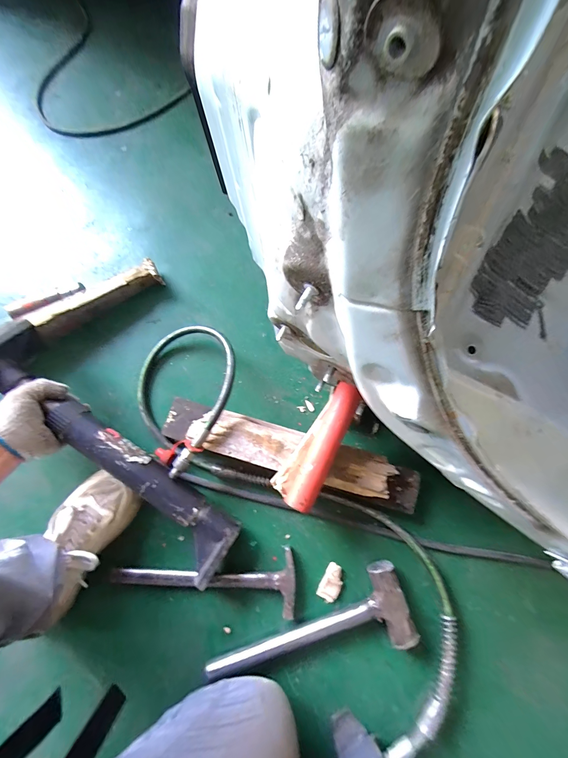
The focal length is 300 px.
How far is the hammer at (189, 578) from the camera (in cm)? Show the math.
Opposite edges: (111, 570), (295, 610)
True size parallel to the image plane ~ 30.4 cm
Apparent size = sqrt((295 - 111)**2 + (610 - 570)**2) = 188 px
Distance = focal length * true size / apparent size = 300 * 30.4 / 188 = 48.5 cm
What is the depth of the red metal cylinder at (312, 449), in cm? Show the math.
Opposite edges: (359, 395), (284, 503)
True size parallel to the image plane ~ 20.1 cm
Apparent size = sqrt((359 - 284)**2 + (503 - 395)**2) = 131 px
Distance = focal length * true size / apparent size = 300 * 20.1 / 131 = 46.0 cm
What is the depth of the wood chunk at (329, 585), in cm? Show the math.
Opposite edges: (340, 566), (323, 600)
True size parallel to the image plane ~ 6.3 cm
Apparent size = sqrt((340 - 323)**2 + (600 - 566)**2) = 38 px
Distance = focal length * true size / apparent size = 300 * 6.3 / 38 = 49.7 cm
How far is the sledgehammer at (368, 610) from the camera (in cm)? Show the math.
Opposite edges: (205, 670), (420, 635)
True size parallel to the image plane ~ 33.1 cm
Apparent size = sqrt((420 - 205)**2 + (670 - 635)**2) = 218 px
Distance = focal length * true size / apparent size = 300 * 33.1 / 218 = 45.6 cm
